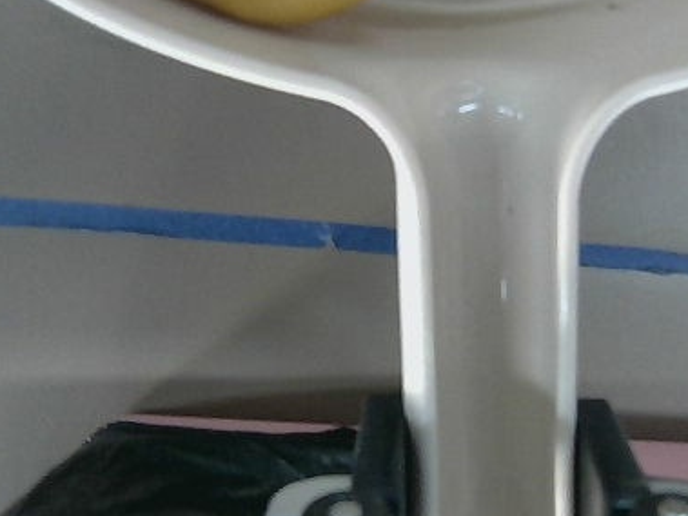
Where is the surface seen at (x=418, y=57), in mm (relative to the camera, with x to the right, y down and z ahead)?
(14, -37, 154)

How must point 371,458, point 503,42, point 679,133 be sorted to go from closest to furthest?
point 371,458
point 503,42
point 679,133

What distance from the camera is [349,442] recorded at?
0.273 m

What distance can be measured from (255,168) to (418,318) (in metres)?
0.160

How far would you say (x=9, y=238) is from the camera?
0.297 m

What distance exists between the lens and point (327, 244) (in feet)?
0.970

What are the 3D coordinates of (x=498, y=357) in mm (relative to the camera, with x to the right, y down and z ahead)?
(27, 17, 145)

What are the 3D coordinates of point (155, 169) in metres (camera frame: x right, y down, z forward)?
(-0.064, -0.030, 0.293)

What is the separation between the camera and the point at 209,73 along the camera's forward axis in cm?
28.8

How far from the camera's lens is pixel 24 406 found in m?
0.306

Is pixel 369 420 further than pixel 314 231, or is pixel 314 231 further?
pixel 314 231

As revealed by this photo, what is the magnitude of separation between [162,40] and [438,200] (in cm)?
5.2

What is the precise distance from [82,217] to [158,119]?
42 millimetres

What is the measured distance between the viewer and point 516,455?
14.4 cm

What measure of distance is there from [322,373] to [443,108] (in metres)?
0.172

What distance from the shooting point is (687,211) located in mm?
292

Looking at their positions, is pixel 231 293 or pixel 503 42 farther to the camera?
pixel 231 293

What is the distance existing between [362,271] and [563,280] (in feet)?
0.522

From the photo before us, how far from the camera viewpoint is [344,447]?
269 mm

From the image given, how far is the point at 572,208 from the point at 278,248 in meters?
0.168

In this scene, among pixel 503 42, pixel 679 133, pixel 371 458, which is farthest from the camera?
pixel 679 133

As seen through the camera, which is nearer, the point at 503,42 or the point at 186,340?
the point at 503,42

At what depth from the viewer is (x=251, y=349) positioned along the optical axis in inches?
11.88
